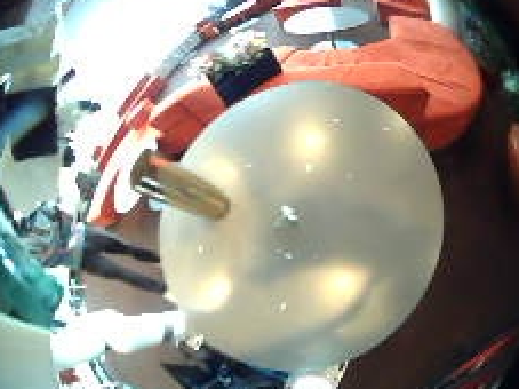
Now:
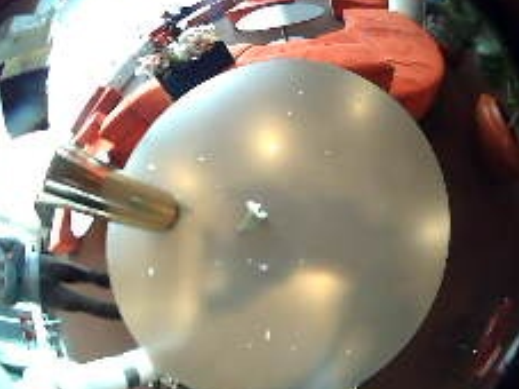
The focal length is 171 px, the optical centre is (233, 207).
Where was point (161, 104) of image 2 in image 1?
[212, 104]
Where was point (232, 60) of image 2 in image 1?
[279, 66]
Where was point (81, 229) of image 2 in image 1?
[124, 207]
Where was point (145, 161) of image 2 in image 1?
[201, 159]
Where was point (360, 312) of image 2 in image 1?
[354, 303]
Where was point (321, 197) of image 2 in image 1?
[340, 211]
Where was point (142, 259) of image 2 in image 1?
[194, 240]
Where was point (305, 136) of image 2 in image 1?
[336, 159]
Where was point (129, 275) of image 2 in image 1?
[181, 251]
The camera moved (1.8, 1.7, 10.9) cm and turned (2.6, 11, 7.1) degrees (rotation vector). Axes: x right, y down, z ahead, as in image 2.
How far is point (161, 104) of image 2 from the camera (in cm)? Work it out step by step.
Match in image 1: (212, 104)
Lens distortion: too large to triangulate
Estimated depth ≈ 115.9 cm
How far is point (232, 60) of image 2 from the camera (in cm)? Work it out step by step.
Match in image 1: (279, 66)
Lens distortion: too large to triangulate
Estimated depth ≈ 69.4 cm
